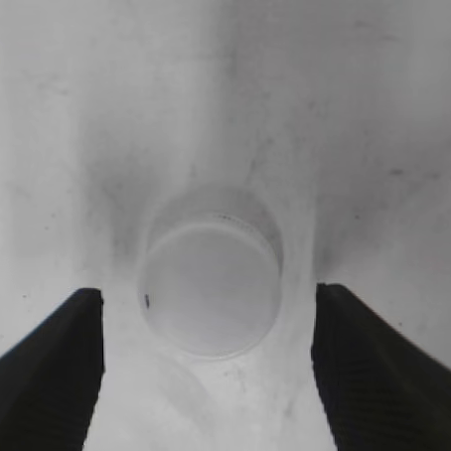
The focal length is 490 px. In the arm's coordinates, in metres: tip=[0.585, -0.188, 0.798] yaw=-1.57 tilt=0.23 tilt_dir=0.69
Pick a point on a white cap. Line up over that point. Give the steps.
White cap: pixel (209, 289)
Spot straight below the gripper: (217, 293)
Error right in the image ≈ -0.002 m
Error up in the image ≈ 0.001 m
Image right, in the arm's axes = (cos(yaw), sin(yaw)) = (cos(-1.57), sin(-1.57)) = (0.001, -1.000)
Image up, in the arm's axes = (-sin(yaw), cos(yaw)) = (1.000, 0.001)
Move = error right * image right + error up * image up = -0.002 * (0.001, -1.000) + 0.001 * (1.000, 0.001) = (0.001, 0.002) m
Target = tip + move = (0.585, -0.188) + (0.001, 0.002) = (0.586, -0.186) m
Distance to move = sqrt(0.001^2 + 0.002^2) = 0.002 m
Lined up before moving (within 0.02 m)? 0.002 < 0.02, so yes
